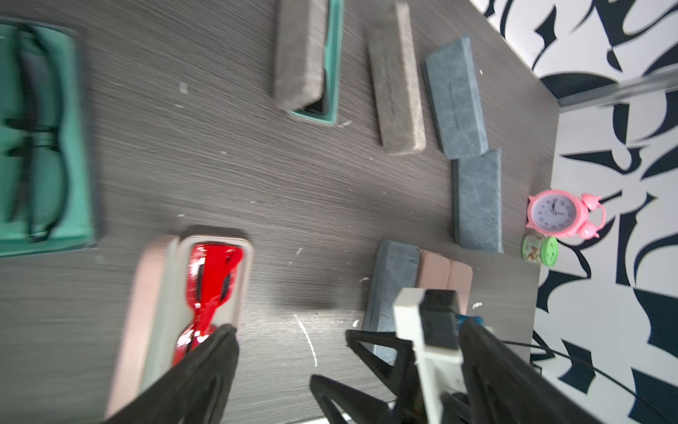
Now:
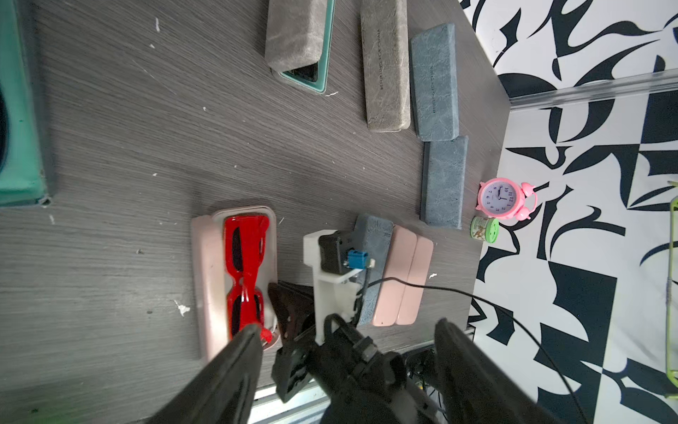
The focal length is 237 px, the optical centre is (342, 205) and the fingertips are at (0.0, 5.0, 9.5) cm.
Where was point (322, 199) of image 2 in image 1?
[341, 227]
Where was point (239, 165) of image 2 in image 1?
[256, 200]
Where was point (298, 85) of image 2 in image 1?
[309, 120]
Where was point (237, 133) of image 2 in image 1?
[253, 171]
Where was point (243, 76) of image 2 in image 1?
[257, 119]
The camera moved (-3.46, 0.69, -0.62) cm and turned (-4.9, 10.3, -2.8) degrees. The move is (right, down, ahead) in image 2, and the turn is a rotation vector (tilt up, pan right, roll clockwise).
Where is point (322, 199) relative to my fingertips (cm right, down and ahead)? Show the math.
Match in image 1: (341, 227)
Lens distortion: small
Without the rotation = (341, 227) rotated by (4.9, -10.3, 2.8) degrees = (297, 206)
Disparity in x = 297 - 322 = -25 px
Pixels from centre = 297 - 342 = -45 px
Depth = (focal length * move right - pixels from centre * move ahead) / disparity = (237 * (-3.46) - (-45) * (-0.62)) / (-25) = (-820.02 - 27.9) / (-25) = -847.92 / (-25) = 33.9 cm
Right of the camera = (x - centre x) * depth / focal length = (322 - 342) * 33.9 / 237 = -2.9 cm
Down from the camera = (y - centre y) * depth / focal length = (199 - 205) * 33.9 / 237 = -0.9 cm
From the fingertips = (right, down, depth) - fingertips = (-2.9, -0.9, 33.9) - (0.0, 5.0, 9.5) = (-2.9, -5.9, 24.4) cm
Between the fingers? no
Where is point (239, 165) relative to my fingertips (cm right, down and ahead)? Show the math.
Match in image 1: (256, 200)
Lens distortion: small
Without the rotation = (256, 200) rotated by (4.9, -10.3, 2.8) degrees = (204, 173)
Disparity in x = 204 - 239 = -35 px
Pixels from centre = 204 - 342 = -138 px
Depth = (focal length * move right - pixels from centre * move ahead) / disparity = (237 * (-3.46) - (-138) * (-0.62)) / (-35) = (-820.02 - 85.56) / (-35) = -905.58 / (-35) = 25.9 cm
Right of the camera ≈ -11.3 cm
Down from the camera ≈ -4.2 cm
From the fingertips = (right, down, depth) - fingertips = (-11.3, -4.2, 25.9) - (0.0, 5.0, 9.5) = (-11.3, -9.2, 16.4) cm
Between the fingers? no
